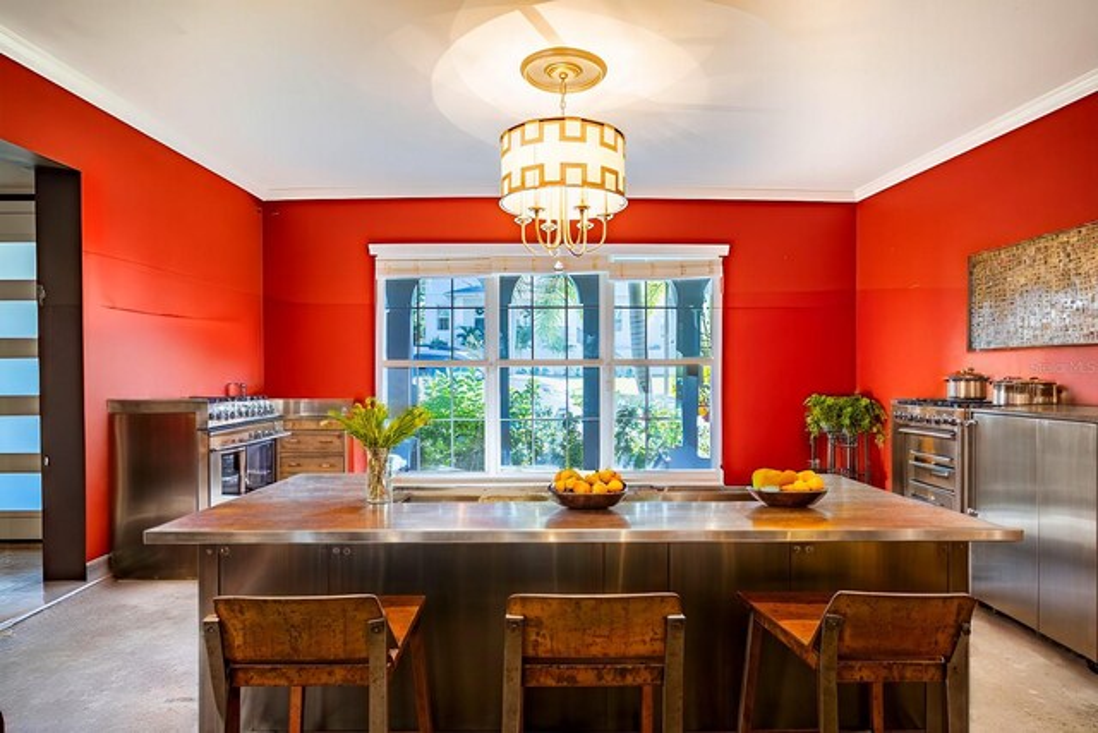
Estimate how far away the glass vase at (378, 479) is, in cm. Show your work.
Edges: (378, 448), (379, 504)
Actual span ≈ 20.7 cm
Span in pixels = √((379 - 378)² + (504 - 448)²) = 56 px
Focal length ≈ 620 px
Distance = focal length × actual span / span in pixels = 620 × 20.7 / 56 = 229.2 cm
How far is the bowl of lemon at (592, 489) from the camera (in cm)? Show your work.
Edges: (548, 488), (626, 490)
Actual span ≈ 27.5 cm
Span in pixels = √((626 - 548)² + (490 - 488)²) = 78 px
Distance = focal length × actual span / span in pixels = 620 × 27.5 / 78 = 218.6 cm
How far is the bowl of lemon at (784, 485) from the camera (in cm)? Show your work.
Edges: (750, 487), (827, 490)
Actual span ≈ 27.5 cm
Span in pixels = √((827 - 750)² + (490 - 487)²) = 77 px
Distance = focal length × actual span / span in pixels = 620 × 27.5 / 77 = 221.4 cm
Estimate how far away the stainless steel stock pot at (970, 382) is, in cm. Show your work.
Edges: (944, 382), (990, 382)
Actual span ≈ 28.4 cm
Span in pixels = 990 - 944 = 46 px
Distance = focal length × actual span / span in pixels = 620 × 28.4 / 46 = 382.8 cm
